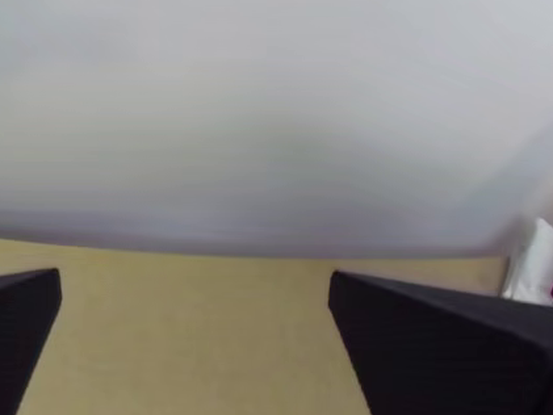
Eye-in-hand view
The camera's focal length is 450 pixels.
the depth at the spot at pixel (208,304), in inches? Roughly 19.6 in from the viewpoint.
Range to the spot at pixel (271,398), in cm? Looks like 45.8 cm.
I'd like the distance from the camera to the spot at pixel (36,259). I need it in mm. It's roughly 442 mm from the lens.
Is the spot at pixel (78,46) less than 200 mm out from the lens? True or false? False.
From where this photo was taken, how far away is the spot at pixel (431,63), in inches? Looks like 18.2 in.
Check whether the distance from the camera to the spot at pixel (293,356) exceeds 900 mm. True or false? False.
